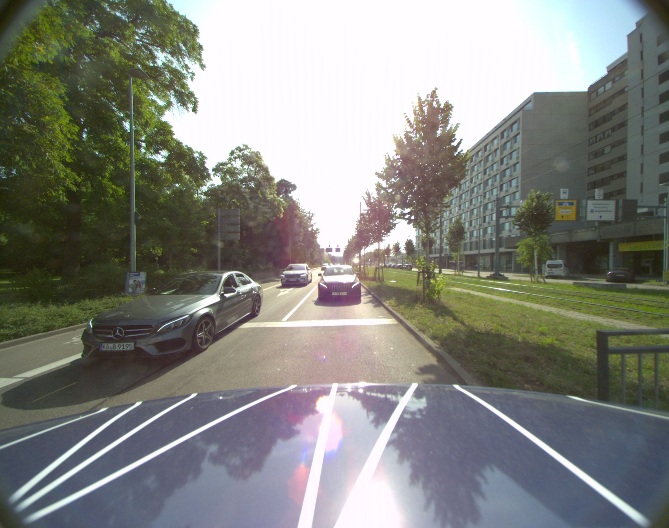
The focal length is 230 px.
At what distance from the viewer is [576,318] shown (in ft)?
22.4

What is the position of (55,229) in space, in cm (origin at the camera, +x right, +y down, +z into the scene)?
(-3912, -517, 3275)

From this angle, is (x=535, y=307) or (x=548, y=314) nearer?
(x=548, y=314)

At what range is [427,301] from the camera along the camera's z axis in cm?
790

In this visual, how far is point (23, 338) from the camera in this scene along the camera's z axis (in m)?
5.08

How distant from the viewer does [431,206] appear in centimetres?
830

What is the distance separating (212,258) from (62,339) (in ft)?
50.3

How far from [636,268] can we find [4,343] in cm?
5572

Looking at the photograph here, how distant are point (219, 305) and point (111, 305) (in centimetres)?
534

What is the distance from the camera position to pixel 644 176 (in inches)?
1340

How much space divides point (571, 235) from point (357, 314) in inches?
1688

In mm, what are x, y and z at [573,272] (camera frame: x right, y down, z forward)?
(37763, 869, 37322)

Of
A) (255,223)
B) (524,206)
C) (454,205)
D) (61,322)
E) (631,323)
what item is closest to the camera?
(61,322)

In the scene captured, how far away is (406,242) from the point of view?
47.1 meters

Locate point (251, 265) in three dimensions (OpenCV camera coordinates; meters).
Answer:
(-8.14, -0.07, 22.78)

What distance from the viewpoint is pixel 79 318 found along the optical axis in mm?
6240

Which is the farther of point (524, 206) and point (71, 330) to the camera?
point (524, 206)

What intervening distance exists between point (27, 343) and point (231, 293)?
167 inches

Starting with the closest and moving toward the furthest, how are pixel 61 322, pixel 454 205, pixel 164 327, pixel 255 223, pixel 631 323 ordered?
pixel 164 327 < pixel 61 322 < pixel 631 323 < pixel 255 223 < pixel 454 205

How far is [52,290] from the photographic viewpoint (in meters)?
8.29

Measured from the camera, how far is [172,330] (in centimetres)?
388

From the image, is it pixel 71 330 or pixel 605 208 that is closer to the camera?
pixel 71 330

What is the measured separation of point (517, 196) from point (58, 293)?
61.8m
